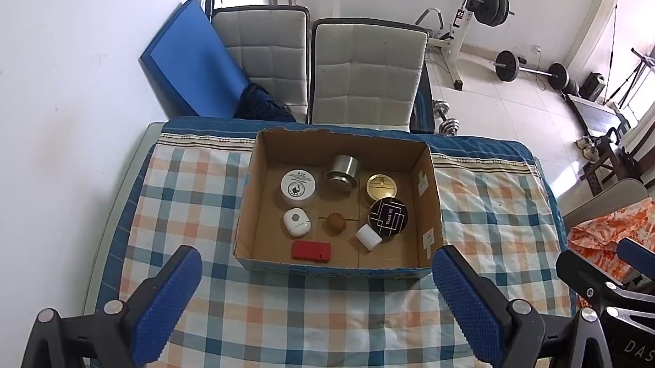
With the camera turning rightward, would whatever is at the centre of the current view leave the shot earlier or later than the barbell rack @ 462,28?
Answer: Earlier.
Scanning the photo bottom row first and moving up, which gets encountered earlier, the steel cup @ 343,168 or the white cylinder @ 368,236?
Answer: The white cylinder.
